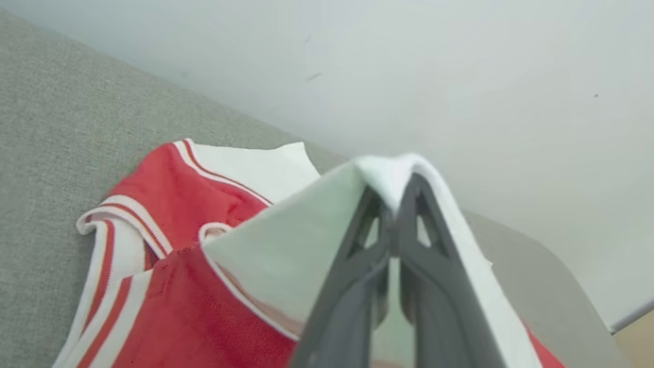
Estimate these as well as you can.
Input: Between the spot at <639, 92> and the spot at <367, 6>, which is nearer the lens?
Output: The spot at <367, 6> is closest.
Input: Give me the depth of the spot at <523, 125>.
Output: Roughly 64.4 centimeters.
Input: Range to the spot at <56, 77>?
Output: Roughly 35.1 centimeters from the viewpoint.
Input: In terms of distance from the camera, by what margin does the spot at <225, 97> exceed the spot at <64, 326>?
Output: It's 31.9 centimeters deeper.
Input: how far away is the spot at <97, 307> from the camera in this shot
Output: It's 22.8 centimeters away.
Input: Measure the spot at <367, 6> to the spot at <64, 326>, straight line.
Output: Roughly 41.8 centimeters in a straight line.
